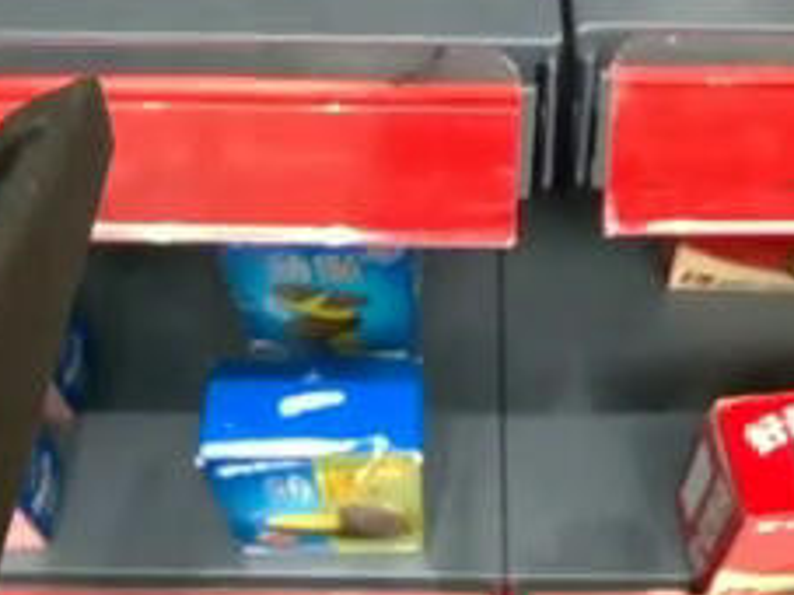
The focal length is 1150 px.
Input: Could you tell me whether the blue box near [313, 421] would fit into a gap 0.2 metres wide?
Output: Yes.
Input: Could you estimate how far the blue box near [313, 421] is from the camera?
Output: Its depth is about 49.8 centimetres.
